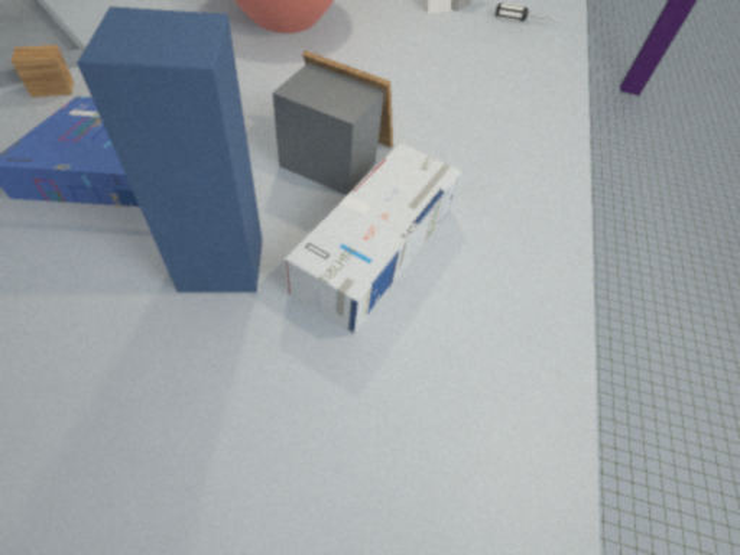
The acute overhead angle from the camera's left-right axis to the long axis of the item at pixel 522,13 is 9°.
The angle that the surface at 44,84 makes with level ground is 90°.
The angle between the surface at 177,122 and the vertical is 0°.
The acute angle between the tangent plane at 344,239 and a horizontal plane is 0°.
